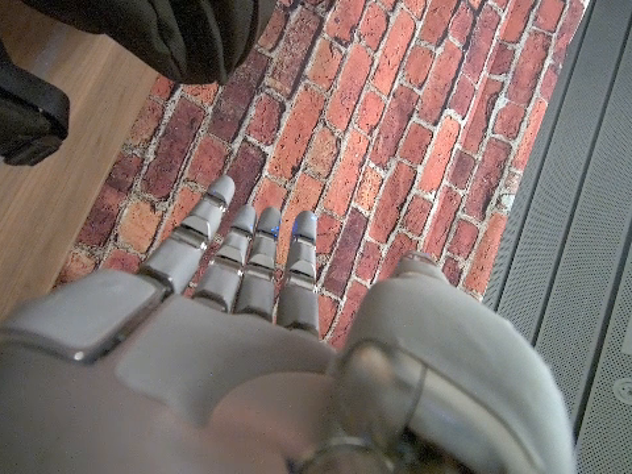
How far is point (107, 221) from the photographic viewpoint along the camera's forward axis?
499 millimetres

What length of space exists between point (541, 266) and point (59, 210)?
1660mm

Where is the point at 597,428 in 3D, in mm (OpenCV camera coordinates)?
(891, 571, 1035)

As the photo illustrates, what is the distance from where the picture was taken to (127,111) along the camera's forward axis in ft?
1.546

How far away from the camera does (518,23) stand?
0.827m

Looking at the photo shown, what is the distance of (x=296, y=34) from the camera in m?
0.624

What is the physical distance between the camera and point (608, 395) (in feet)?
3.438

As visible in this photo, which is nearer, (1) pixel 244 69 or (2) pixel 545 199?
(1) pixel 244 69

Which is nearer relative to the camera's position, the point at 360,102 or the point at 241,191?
the point at 241,191

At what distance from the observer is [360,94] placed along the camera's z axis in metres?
0.674

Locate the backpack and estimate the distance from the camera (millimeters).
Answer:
(158, 26), 175 millimeters

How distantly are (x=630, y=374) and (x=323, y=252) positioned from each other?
1099mm

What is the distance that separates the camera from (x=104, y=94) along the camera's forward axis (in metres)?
0.390

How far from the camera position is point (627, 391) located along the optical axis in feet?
3.343

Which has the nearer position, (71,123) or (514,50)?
(71,123)

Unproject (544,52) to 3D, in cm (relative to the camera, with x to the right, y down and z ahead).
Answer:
(57.3, -43.4, 83.7)

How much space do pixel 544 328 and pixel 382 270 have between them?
971 mm

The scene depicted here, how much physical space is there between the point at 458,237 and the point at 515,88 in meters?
0.378
